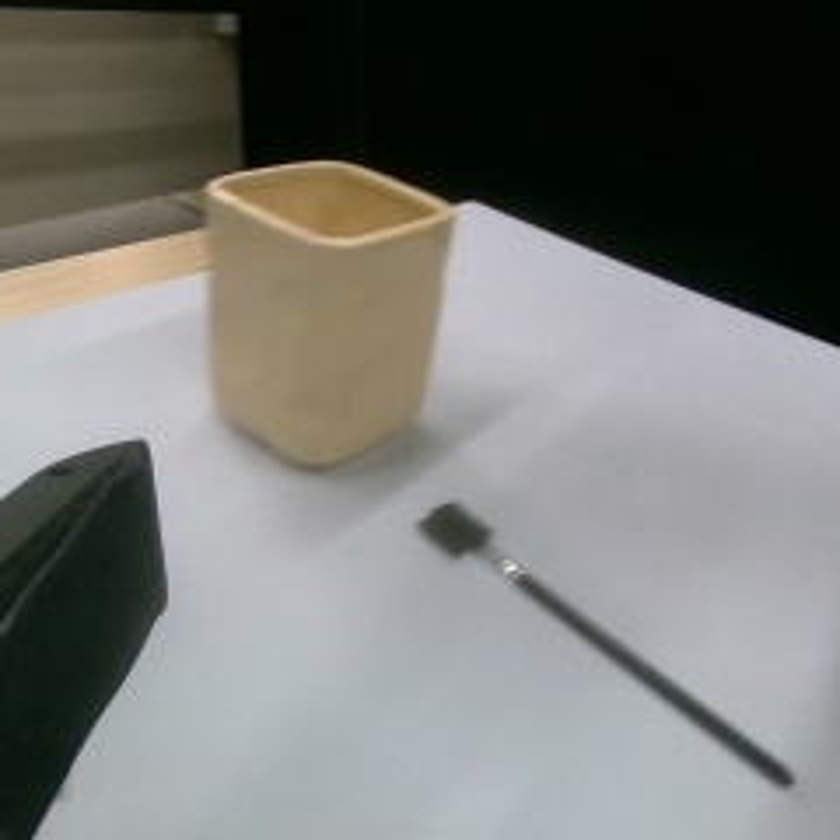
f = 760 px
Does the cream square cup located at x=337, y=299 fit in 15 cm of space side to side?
yep
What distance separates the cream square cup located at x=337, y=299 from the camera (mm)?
around 285 mm
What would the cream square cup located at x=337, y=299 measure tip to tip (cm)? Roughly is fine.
around 14 cm
